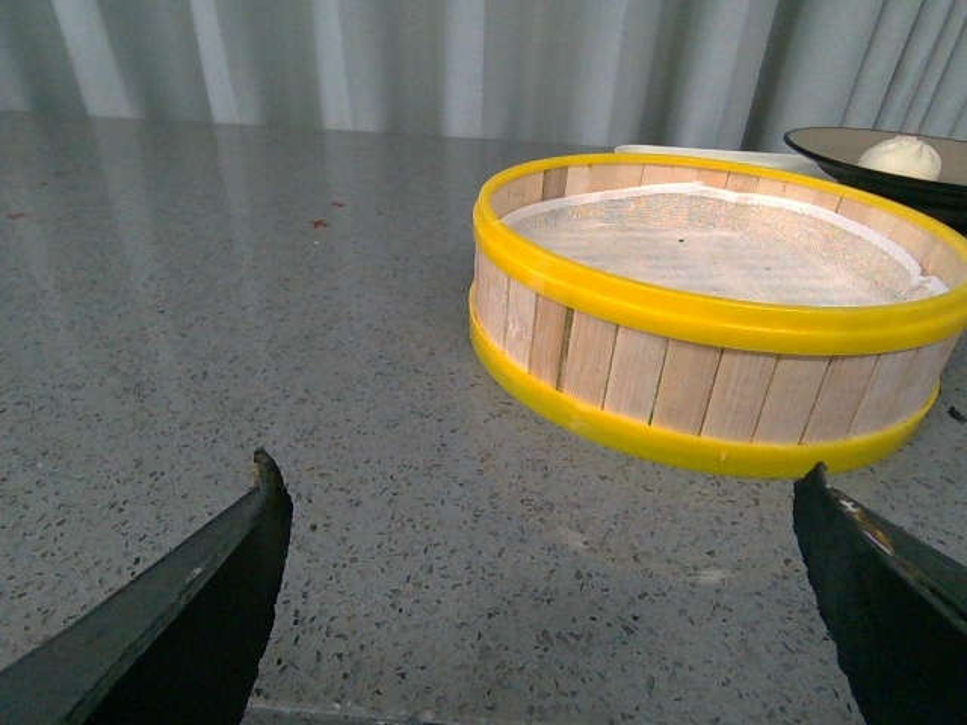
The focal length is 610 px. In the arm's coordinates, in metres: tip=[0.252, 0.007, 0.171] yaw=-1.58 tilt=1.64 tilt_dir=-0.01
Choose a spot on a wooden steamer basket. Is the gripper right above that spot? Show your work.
Wooden steamer basket: pixel (670, 376)
Going straight down, the gripper lands: below the picture
Error right in the picture ≈ 0.056 m
Error up in the picture ≈ 0.104 m
Picture right, in the arm's axes = (cos(yaw), sin(yaw)) = (cos(-1.58), sin(-1.58)) = (-0.009, -1.000)
Picture up, in the arm's axes = (-sin(yaw), cos(yaw)) = (1.000, -0.009)
Move = error right × picture right + error up × picture up = 0.056 × (-0.009, -1.000) + 0.104 × (1.000, -0.009) = (0.103, -0.057) m
New position = tip + move = (0.252, 0.007) + (0.103, -0.057) = (0.355, -0.050) m
Length of the move = √(0.103² + (-0.057)²) = 0.118 m
Lined up (within 0.02 m)? 0.118 ≥ 0.02, so no
